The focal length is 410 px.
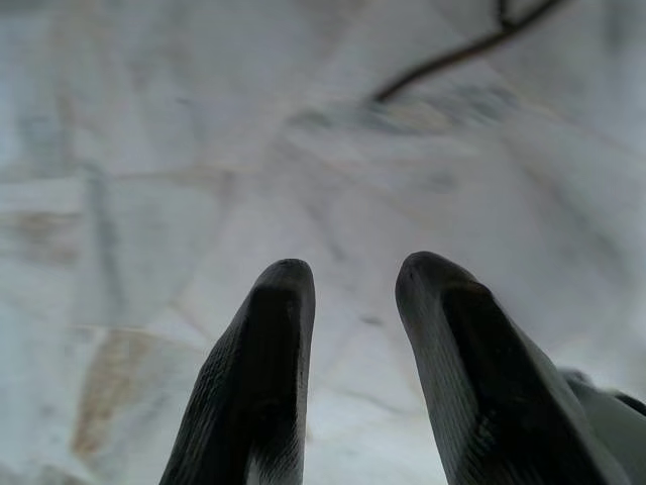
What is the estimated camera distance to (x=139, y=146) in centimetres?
83.6

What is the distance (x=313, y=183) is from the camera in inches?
30.35

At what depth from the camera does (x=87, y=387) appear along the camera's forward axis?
83.6 centimetres

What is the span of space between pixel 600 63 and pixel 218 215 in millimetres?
758

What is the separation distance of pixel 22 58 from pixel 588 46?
1.191m

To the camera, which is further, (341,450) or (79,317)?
(79,317)

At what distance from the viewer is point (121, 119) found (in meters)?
0.850

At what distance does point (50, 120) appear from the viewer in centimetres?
90.1

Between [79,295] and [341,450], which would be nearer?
[341,450]

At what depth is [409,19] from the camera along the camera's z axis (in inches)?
30.53

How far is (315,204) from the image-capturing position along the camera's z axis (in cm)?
76.8

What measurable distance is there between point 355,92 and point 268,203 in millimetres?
264

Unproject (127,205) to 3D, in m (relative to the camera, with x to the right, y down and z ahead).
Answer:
(-0.407, -0.076, 0.835)

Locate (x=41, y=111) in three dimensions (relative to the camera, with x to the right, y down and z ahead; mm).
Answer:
(-635, -292, 911)

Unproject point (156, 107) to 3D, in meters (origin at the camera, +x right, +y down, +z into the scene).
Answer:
(-0.346, -0.274, 0.832)

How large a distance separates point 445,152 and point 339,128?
19.8 centimetres

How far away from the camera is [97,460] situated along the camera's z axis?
82.1 cm

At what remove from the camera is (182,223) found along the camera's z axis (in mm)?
806

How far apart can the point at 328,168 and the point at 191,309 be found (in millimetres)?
375

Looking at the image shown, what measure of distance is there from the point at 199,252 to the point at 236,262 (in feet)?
0.260
